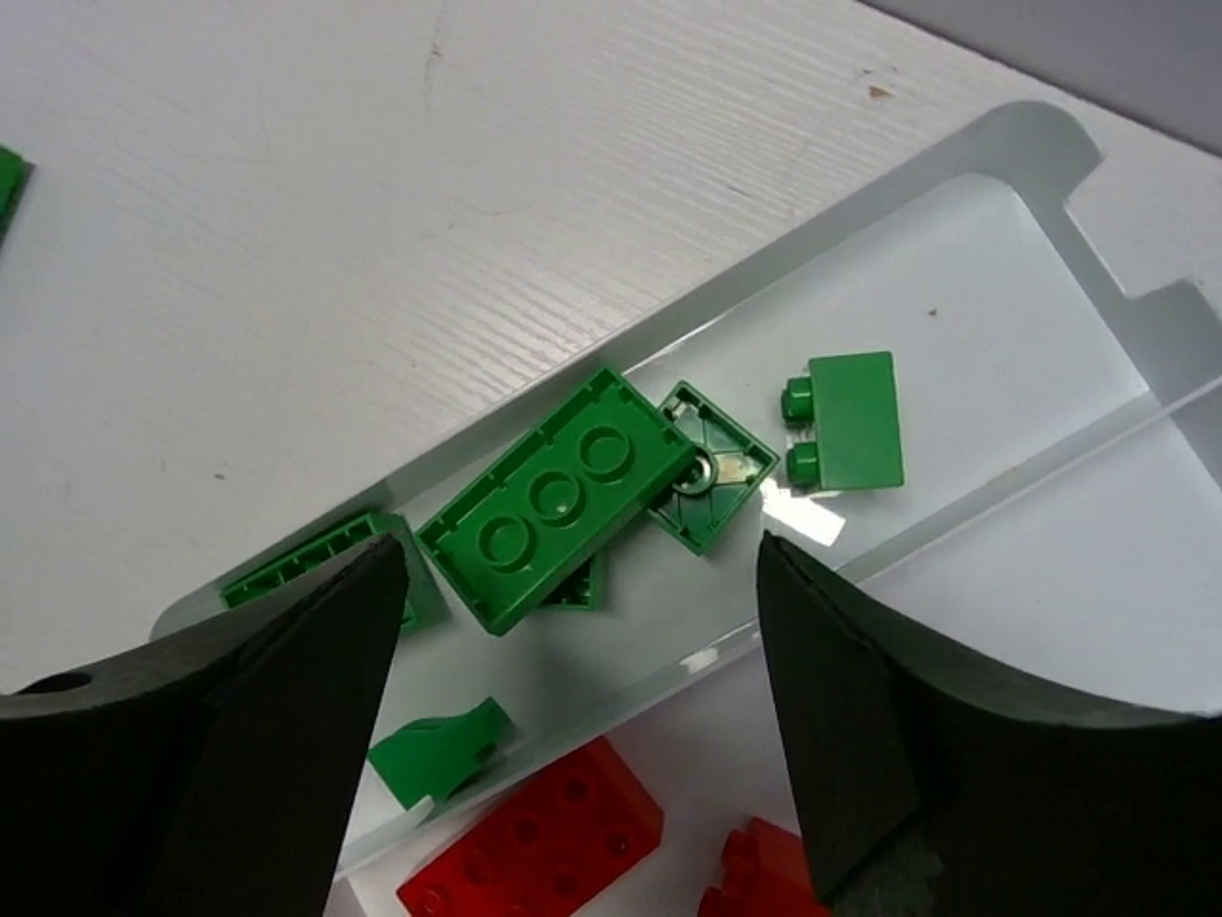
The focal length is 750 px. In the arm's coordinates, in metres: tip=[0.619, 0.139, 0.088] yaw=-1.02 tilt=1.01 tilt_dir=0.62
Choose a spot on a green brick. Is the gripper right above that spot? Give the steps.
Green brick: pixel (604, 453)
Going straight down, the gripper lands at: (597, 554)
Gap right in the picture ~ 0.001 m
Gap up in the picture ~ 0.024 m
Picture right, in the arm's axes = (cos(yaw), sin(yaw)) = (cos(-1.02), sin(-1.02)) = (0.523, -0.852)
Picture up, in the arm's axes = (-sin(yaw), cos(yaw)) = (0.852, 0.523)
Move = gap right * picture right + gap up * picture up = 0.001 * (0.523, -0.852) + 0.024 * (0.852, 0.523) = (0.021, 0.012) m
New position = tip + move = (0.619, 0.139) + (0.021, 0.012) = (0.640, 0.151) m
Distance to move = sqrt(0.021**2 + 0.012**2) = 0.024 m
Lined up (within 0.02 m)? 0.024 >= 0.02, so no
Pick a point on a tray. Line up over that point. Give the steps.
Tray: pixel (1037, 373)
Going straight down, the gripper lands at: (597, 554)
Gap right in the picture ~ 0.115 m
Gap up in the picture ~ 0.049 m
Picture right, in the arm's axes = (cos(yaw), sin(yaw)) = (cos(-1.02), sin(-1.02)) = (0.523, -0.852)
Picture up, in the arm's axes = (-sin(yaw), cos(yaw)) = (0.852, 0.523)
Move = gap right * picture right + gap up * picture up = 0.115 * (0.523, -0.852) + 0.049 * (0.852, 0.523) = (0.102, -0.072) m
New position = tip + move = (0.619, 0.139) + (0.102, -0.072) = (0.721, 0.067) m
Distance to move = sqrt(0.102**2 + (-0.072)**2) = 0.125 m
Lined up to begin with (within 0.02 m)? 0.125 >= 0.02, so no
